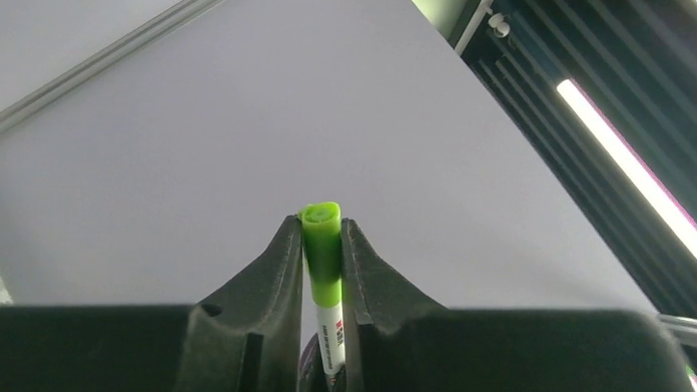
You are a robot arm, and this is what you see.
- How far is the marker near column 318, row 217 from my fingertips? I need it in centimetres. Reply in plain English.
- The Euclidean distance from the gripper fingertips to the marker near column 318, row 217 is 1.4 centimetres.
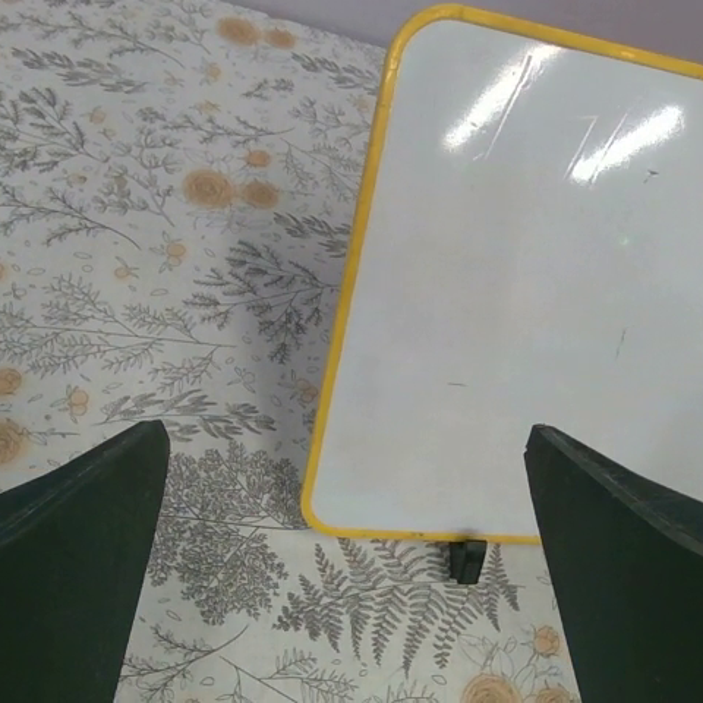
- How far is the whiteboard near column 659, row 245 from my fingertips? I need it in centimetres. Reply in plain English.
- The Euclidean distance from the gripper fingertips to the whiteboard is 23.7 centimetres.
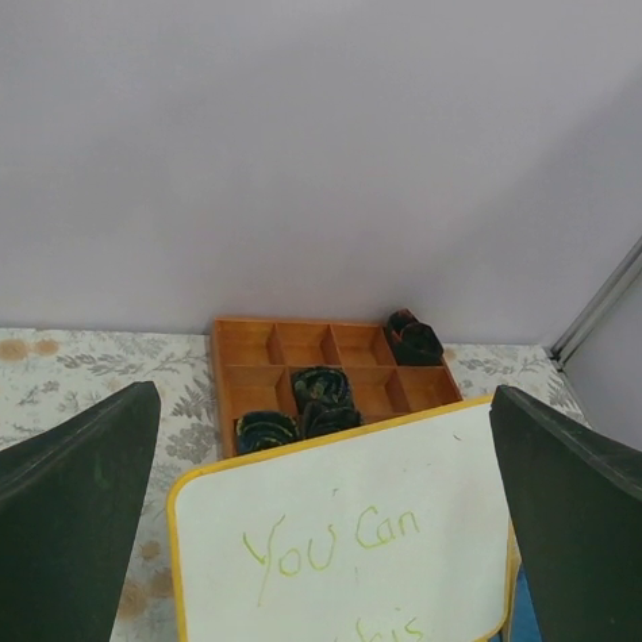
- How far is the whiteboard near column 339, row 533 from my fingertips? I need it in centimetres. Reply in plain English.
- The Euclidean distance from the gripper fingertips to the whiteboard is 37.6 centimetres.
